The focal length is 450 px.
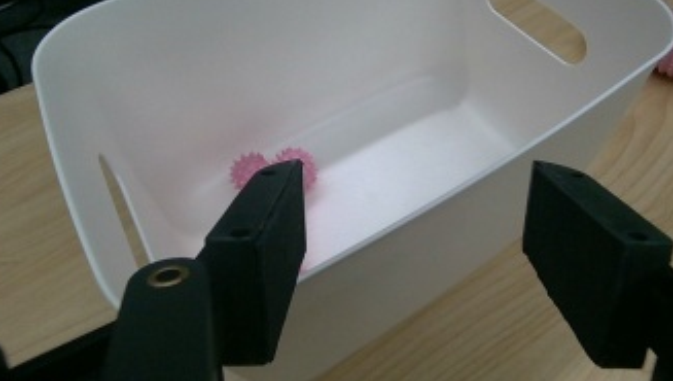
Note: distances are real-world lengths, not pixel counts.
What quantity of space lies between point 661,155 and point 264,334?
357mm

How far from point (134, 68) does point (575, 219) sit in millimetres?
240

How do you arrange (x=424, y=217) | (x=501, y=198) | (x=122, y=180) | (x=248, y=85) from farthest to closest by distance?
(x=248, y=85) → (x=122, y=180) → (x=501, y=198) → (x=424, y=217)

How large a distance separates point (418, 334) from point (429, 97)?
7.31 inches

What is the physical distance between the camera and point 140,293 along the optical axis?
6.7 centimetres

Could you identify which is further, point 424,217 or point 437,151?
point 437,151

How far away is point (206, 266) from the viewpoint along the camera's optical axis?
0.242 ft

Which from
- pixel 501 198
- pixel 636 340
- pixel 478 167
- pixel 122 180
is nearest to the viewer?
pixel 636 340

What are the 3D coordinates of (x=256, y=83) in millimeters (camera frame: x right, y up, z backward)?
(-53, 72, -302)

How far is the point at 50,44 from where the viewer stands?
0.682 feet

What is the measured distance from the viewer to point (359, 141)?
0.342 metres

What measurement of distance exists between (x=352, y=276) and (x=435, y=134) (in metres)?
0.209

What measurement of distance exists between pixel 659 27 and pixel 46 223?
1.300ft

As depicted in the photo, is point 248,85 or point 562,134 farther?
point 248,85

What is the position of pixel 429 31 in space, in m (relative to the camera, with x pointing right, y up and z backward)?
(0.071, 0.122, -0.333)

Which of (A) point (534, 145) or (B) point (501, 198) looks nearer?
(A) point (534, 145)

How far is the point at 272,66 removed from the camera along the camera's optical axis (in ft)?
0.984

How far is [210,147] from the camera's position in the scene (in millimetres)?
314

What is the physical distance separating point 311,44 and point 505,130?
15.6 cm

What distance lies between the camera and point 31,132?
15.12 inches

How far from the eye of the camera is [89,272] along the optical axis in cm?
31.1

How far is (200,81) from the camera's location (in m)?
0.278

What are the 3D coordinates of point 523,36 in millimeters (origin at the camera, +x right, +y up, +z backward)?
(120, 99, -274)
